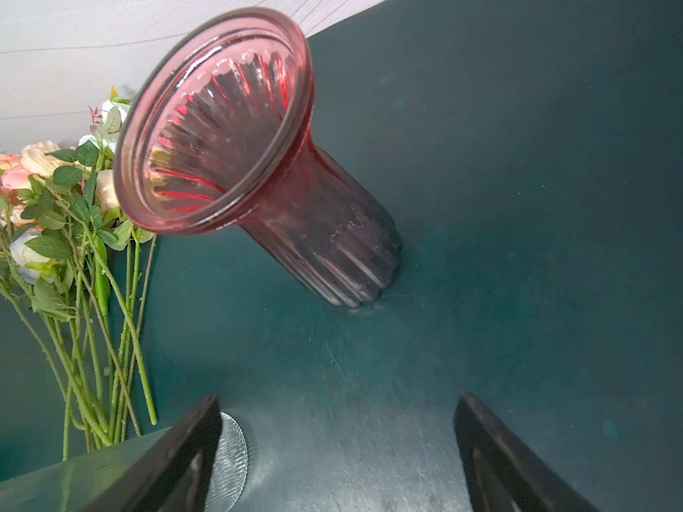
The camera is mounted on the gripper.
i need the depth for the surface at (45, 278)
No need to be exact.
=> 16 inches
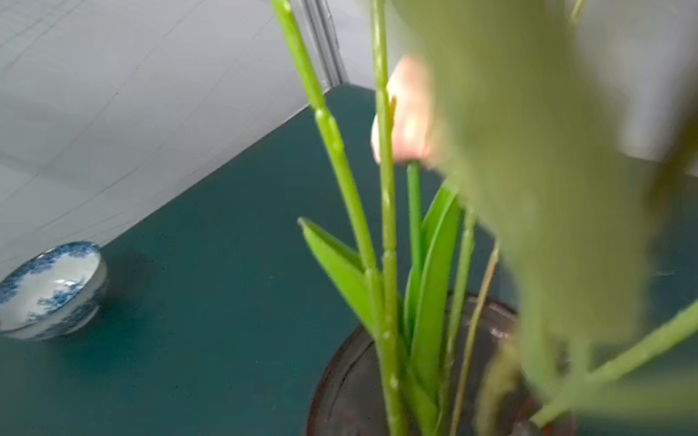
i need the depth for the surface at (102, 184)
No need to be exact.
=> 28 inches
